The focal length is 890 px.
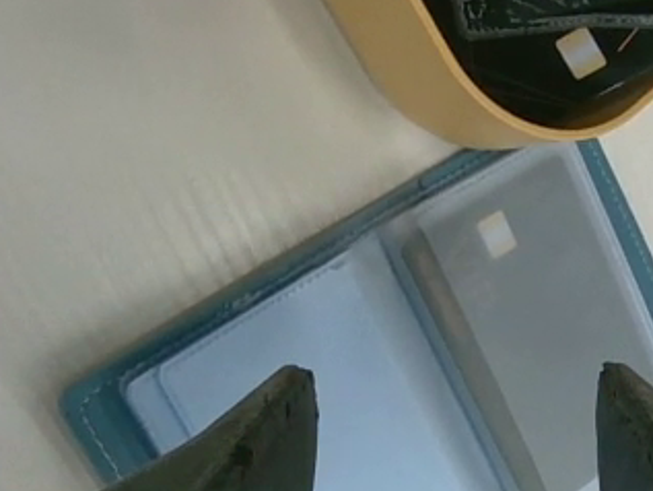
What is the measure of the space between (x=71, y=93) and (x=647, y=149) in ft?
0.536

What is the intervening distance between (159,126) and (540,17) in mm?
87

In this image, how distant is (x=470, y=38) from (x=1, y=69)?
97mm

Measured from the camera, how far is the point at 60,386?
198mm

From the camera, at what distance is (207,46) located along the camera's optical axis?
0.210 meters

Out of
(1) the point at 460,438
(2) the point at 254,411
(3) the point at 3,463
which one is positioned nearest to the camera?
(2) the point at 254,411

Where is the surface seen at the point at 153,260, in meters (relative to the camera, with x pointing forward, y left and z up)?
(0.206, 0.037, -0.004)

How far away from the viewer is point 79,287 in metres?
0.199

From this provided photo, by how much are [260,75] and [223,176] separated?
0.026 metres

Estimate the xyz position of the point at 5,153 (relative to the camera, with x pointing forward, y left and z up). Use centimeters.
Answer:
(19.5, 6.4, 1.9)

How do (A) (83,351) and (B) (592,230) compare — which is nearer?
(A) (83,351)

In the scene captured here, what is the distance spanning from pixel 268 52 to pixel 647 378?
0.138 metres

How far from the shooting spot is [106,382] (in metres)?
0.194

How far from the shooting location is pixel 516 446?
230 millimetres

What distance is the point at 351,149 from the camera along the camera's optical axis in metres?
0.224

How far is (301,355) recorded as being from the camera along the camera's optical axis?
209 mm

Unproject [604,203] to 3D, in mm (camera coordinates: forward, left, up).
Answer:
(243, -79, 12)

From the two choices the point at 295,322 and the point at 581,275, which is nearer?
the point at 295,322

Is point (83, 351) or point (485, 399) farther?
point (485, 399)

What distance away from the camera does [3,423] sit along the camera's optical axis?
19.4cm

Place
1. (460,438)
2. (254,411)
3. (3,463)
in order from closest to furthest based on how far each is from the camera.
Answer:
(254,411) < (3,463) < (460,438)

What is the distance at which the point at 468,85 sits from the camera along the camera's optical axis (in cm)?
19.2
